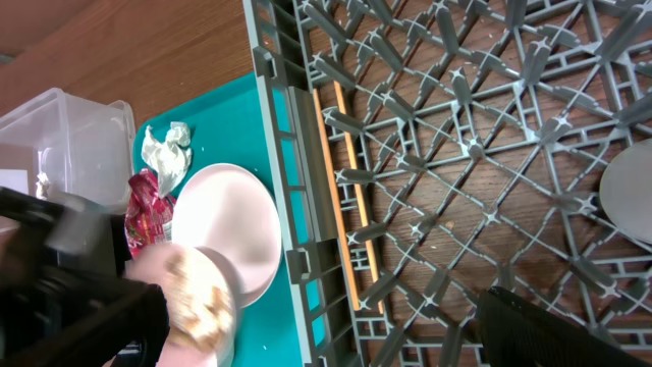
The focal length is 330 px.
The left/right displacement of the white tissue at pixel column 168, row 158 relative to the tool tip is 22 cm to the left.
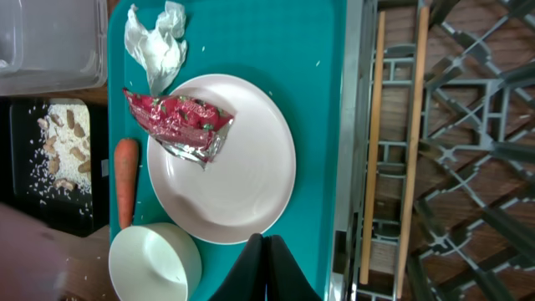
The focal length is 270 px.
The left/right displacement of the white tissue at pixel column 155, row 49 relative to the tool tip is 13 cm to the left.
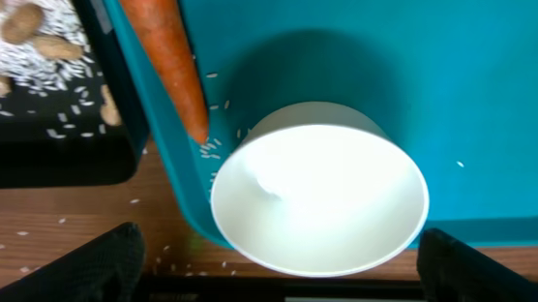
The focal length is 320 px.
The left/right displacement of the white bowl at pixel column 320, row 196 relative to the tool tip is 3 cm to the right.
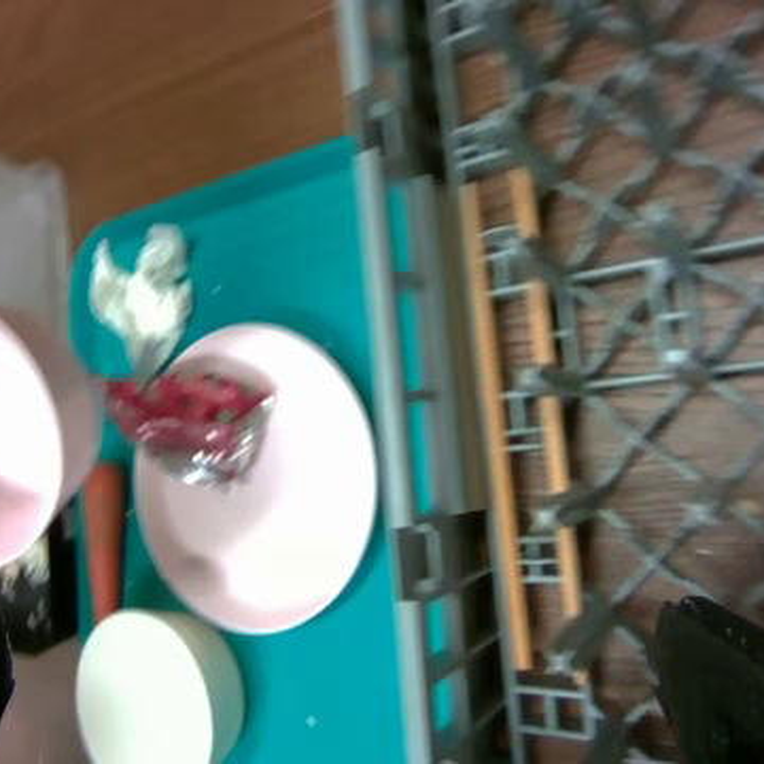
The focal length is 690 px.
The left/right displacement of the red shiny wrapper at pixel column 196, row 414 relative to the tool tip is 9 cm to the left.
